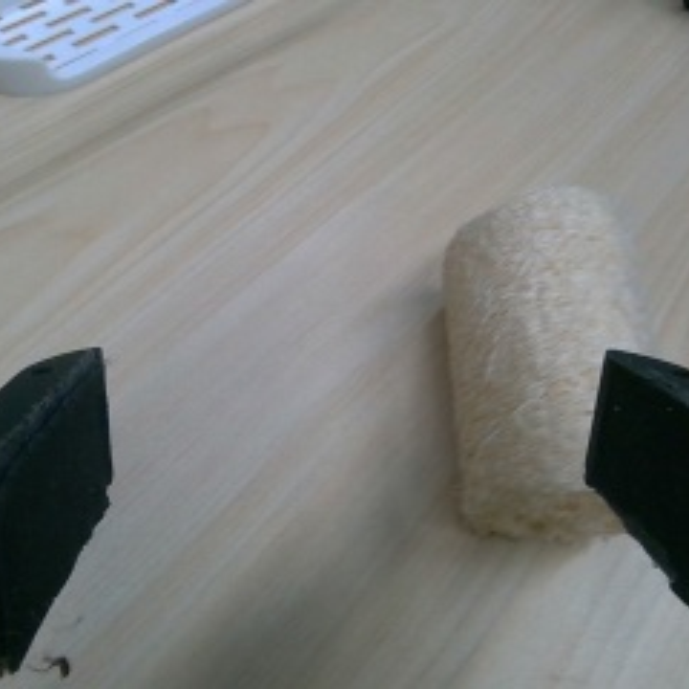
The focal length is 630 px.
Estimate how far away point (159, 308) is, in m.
0.188
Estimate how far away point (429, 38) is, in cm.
27.6
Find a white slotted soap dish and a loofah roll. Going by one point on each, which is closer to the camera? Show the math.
White slotted soap dish: at (53, 41), depth ≈ 25.0 cm
Loofah roll: at (544, 308), depth ≈ 14.1 cm
Depths: 14.1 < 25.0
Answer: loofah roll
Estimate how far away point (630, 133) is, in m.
0.251
